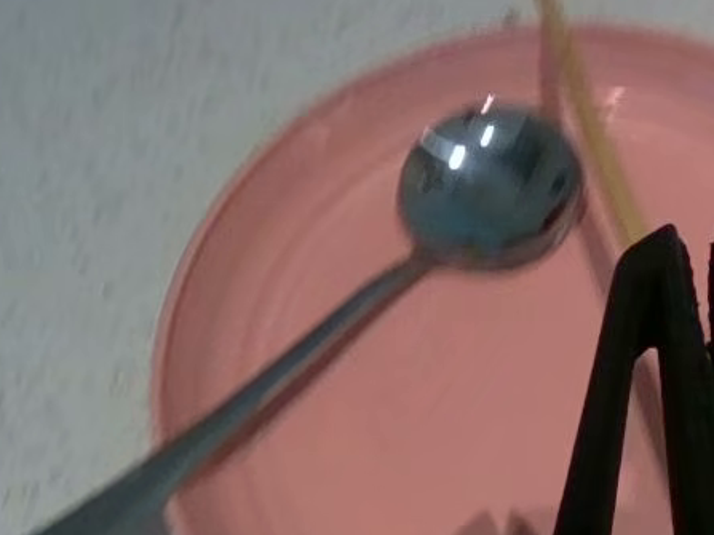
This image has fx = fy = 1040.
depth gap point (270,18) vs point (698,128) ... 8.5 cm
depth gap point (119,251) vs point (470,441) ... 7.0 cm
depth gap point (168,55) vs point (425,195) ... 9.0 cm
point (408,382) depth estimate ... 27.6 cm
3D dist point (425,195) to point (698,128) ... 8.1 cm
